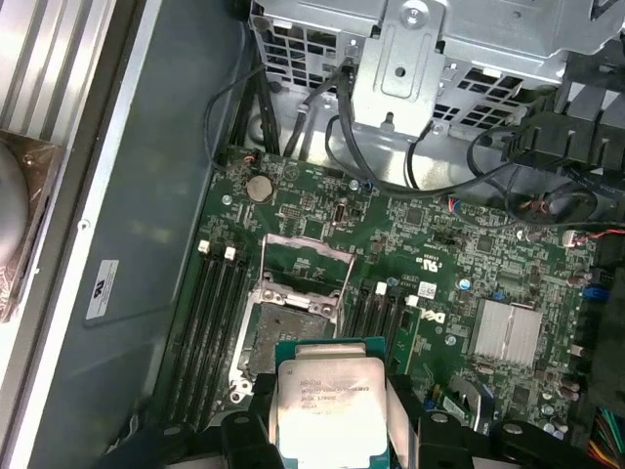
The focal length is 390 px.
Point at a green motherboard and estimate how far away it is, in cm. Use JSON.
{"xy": [433, 276], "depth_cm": 29.9}
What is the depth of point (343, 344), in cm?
16.8
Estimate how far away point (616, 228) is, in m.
0.292
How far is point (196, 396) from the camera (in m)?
0.295
